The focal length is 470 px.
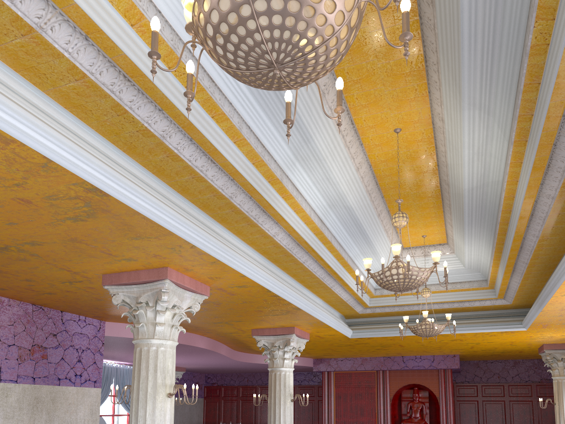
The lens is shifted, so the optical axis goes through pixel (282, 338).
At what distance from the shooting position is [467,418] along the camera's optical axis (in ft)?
56.4

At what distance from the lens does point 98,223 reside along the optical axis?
4.58m

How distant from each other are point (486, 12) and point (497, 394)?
50.5ft

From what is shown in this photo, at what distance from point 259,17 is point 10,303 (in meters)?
7.58

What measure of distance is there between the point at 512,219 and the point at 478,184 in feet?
2.22

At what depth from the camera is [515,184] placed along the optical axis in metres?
5.51

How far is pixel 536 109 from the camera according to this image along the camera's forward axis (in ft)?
13.5

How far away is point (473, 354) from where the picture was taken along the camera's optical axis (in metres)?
15.5

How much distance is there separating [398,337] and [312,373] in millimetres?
8134

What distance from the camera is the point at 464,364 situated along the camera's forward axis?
17499mm

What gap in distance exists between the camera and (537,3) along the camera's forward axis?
307cm

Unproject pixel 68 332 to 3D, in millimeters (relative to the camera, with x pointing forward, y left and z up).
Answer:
(8989, 4067, 123)

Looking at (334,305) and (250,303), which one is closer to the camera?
(250,303)

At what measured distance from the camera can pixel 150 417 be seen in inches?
241

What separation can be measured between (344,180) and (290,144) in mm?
1301

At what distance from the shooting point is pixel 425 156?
653cm

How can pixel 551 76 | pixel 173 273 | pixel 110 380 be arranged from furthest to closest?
pixel 110 380 → pixel 173 273 → pixel 551 76

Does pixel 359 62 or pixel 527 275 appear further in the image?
pixel 527 275

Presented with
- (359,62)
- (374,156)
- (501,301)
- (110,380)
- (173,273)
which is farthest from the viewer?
(110,380)

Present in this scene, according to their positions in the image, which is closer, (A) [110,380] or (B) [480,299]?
(B) [480,299]

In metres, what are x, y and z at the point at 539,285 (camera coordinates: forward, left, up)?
(8.85, -4.81, 1.01)

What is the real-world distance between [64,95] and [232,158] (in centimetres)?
163

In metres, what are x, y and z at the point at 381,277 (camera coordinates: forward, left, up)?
(5.50, -1.15, 0.71)
